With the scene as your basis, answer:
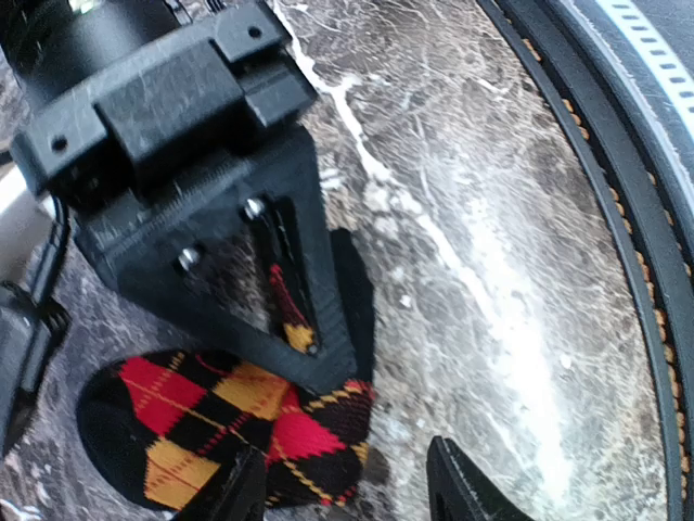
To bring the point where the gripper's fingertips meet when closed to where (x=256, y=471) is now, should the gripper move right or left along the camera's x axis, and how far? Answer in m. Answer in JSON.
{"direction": "left", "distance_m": 0.023}

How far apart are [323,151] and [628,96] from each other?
17.1cm

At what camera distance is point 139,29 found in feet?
0.241

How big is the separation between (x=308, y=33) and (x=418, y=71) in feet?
0.227

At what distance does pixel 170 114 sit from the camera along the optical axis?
6.1 centimetres

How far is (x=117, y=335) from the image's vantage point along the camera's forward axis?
6.25 inches

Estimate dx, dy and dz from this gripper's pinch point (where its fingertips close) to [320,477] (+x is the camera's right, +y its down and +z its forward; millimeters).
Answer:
(-8, 15, 13)

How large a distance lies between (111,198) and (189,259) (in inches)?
1.00

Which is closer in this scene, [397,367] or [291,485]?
[291,485]

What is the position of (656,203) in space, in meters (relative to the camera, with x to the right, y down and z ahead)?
(0.155, -0.028, 0.133)

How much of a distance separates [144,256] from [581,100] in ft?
0.664

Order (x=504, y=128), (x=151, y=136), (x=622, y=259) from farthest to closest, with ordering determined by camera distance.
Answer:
1. (x=504, y=128)
2. (x=622, y=259)
3. (x=151, y=136)

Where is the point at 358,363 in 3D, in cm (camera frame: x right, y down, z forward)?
(0.7, 3.4, 12.2)

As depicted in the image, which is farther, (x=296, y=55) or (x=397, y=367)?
(x=296, y=55)

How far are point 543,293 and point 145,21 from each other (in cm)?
16.5

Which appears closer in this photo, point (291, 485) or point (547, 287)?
point (291, 485)

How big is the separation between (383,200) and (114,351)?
14.7 cm

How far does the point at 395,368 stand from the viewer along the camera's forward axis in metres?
0.137

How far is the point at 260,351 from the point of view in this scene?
10.2 cm

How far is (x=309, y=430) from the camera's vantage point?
11.2 centimetres

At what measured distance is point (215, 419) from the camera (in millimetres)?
135

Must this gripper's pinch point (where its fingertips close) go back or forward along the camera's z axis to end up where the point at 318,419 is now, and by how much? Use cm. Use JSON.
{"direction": "forward", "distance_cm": 2.0}

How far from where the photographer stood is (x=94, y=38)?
6.9cm

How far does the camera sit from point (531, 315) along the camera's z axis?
134 mm

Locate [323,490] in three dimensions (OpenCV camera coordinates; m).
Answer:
(-0.005, 0.073, 0.105)

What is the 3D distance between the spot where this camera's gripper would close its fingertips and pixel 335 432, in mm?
19

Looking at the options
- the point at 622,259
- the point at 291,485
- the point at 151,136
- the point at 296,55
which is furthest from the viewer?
the point at 296,55
